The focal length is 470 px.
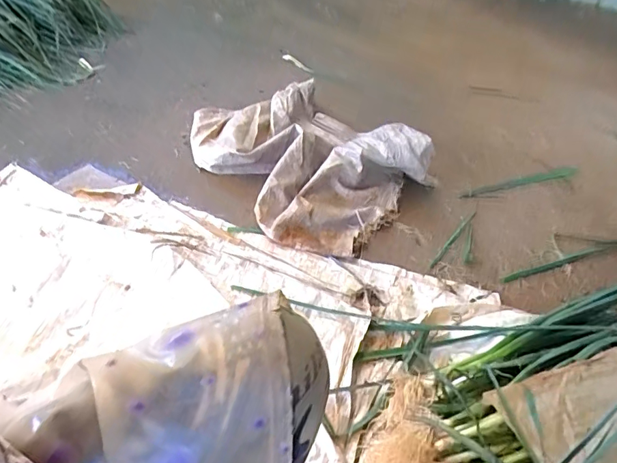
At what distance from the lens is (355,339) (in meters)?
0.82

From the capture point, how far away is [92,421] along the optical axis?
1.024ft

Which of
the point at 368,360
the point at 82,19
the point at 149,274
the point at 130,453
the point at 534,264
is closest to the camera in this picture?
the point at 130,453

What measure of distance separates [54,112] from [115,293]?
70.6 cm

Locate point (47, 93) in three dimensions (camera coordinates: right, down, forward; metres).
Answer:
(-0.749, -0.395, 1.350)

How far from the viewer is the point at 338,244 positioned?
0.99 metres

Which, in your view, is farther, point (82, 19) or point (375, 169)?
point (82, 19)

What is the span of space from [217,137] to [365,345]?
2.074ft

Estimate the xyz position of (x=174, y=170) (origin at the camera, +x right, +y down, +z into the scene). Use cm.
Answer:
(-32.4, -14.8, 113.6)

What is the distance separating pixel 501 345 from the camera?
0.76 m

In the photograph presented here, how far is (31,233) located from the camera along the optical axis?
3.050ft

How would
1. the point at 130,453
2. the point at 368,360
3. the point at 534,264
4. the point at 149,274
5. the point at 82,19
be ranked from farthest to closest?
the point at 82,19, the point at 534,264, the point at 149,274, the point at 368,360, the point at 130,453

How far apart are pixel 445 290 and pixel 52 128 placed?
1.09 m

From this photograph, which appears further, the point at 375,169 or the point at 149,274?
the point at 375,169

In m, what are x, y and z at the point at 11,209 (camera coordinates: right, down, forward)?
(-0.603, -0.045, 0.957)

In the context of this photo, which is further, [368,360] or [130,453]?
[368,360]

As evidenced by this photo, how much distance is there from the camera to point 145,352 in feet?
1.08

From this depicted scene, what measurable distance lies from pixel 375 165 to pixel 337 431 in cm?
56.0

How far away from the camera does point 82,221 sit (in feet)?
3.14

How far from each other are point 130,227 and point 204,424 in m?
0.75

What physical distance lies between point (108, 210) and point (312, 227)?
43.8 centimetres

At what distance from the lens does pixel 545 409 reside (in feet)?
1.99

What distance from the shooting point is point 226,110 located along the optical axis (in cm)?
123.9
